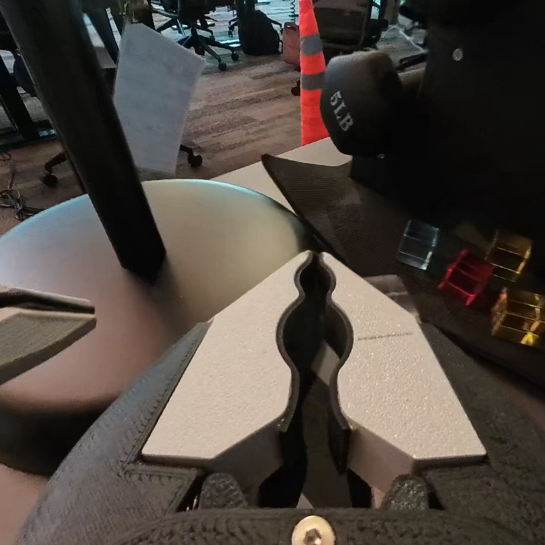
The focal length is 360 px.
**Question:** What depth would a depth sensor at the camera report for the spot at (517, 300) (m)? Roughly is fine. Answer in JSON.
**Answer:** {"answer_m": 0.21}

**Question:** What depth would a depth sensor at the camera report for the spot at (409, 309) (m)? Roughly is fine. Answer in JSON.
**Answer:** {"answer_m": 0.23}

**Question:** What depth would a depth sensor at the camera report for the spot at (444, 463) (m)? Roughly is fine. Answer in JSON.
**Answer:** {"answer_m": 0.06}

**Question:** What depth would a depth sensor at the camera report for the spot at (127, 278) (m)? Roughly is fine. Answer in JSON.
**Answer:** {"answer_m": 0.24}

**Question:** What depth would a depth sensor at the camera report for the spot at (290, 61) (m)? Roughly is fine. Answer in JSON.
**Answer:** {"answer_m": 3.41}

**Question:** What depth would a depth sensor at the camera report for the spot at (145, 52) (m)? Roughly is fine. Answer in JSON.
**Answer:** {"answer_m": 1.29}

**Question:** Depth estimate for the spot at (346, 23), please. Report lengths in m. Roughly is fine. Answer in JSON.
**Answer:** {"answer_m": 2.35}

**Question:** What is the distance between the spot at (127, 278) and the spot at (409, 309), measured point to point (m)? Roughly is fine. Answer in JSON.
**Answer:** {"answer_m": 0.18}

